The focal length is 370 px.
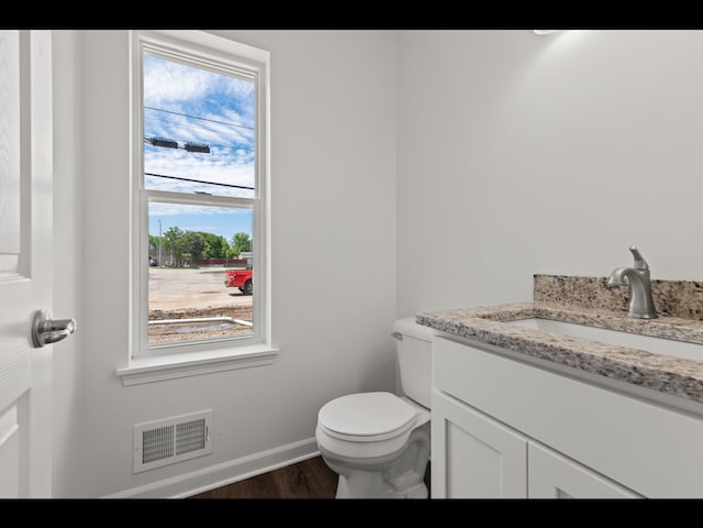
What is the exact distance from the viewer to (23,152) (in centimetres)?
58

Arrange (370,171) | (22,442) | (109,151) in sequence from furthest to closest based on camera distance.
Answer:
(370,171), (109,151), (22,442)

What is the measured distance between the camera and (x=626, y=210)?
1173 millimetres

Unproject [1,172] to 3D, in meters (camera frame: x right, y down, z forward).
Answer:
(-0.49, -0.13, 0.51)

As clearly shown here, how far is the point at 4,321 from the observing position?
51cm

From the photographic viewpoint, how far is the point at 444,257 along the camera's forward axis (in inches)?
73.6

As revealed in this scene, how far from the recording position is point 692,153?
103 centimetres

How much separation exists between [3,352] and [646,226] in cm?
153

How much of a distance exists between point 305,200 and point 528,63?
3.79 ft

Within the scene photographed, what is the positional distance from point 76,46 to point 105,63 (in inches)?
5.1

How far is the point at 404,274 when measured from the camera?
7.07 feet

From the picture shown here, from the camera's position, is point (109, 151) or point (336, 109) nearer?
point (109, 151)

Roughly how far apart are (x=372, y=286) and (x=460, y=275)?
57cm

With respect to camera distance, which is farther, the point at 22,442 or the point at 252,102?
the point at 252,102

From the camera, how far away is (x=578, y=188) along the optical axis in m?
1.30

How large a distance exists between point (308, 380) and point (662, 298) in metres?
1.52

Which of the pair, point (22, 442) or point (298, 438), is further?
point (298, 438)

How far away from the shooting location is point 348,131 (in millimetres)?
2070

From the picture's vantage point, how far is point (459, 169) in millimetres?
1778

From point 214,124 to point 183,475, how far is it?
166 cm

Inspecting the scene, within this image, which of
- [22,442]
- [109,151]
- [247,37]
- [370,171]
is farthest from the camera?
[370,171]

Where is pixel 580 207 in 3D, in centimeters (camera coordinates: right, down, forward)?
(80, -20, 129)

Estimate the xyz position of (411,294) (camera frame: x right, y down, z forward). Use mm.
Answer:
(341, 172, 2100)
